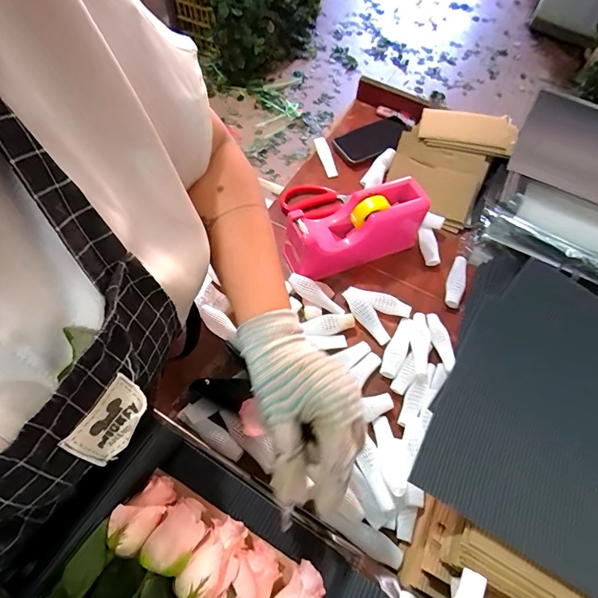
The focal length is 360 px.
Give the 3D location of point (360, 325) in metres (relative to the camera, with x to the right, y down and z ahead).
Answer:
(0.085, 0.036, 0.504)

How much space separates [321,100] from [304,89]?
128mm

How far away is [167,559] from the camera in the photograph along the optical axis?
0.786 ft

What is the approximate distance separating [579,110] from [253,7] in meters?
1.797

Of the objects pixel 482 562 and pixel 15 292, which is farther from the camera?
pixel 482 562

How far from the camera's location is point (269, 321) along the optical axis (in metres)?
0.287

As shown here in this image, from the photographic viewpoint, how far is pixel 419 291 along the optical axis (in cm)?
54.3

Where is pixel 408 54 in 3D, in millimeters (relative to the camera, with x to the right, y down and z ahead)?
(654, -1461, 2180)

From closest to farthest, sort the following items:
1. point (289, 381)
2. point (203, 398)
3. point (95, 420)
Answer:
1. point (95, 420)
2. point (289, 381)
3. point (203, 398)

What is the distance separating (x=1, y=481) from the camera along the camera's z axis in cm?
15.5

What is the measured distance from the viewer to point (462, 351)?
1.987 ft

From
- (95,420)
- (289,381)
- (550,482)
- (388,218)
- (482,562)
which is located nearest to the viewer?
(95,420)

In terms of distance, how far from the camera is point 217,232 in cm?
31.8

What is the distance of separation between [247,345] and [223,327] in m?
0.202

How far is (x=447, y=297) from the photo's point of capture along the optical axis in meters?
0.518

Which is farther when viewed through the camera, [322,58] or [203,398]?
[322,58]

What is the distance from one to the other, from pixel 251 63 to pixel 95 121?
2.092m

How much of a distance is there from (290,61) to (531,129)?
6.755 feet

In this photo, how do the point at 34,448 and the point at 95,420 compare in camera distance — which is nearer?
the point at 34,448

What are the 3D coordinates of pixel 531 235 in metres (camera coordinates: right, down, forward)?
(0.336, -0.092, 0.527)

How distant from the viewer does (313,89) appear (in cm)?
215.0

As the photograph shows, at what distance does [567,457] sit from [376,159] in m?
0.571

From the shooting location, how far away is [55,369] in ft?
0.626
